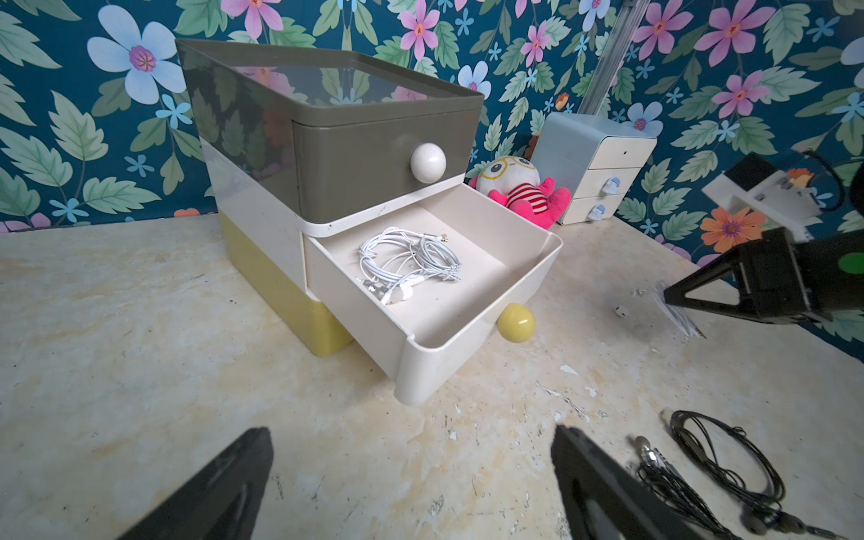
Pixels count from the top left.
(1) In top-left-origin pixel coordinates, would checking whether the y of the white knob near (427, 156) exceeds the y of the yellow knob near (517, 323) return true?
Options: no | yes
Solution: no
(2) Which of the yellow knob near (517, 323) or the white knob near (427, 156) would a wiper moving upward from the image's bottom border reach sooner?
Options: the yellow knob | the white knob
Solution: the yellow knob
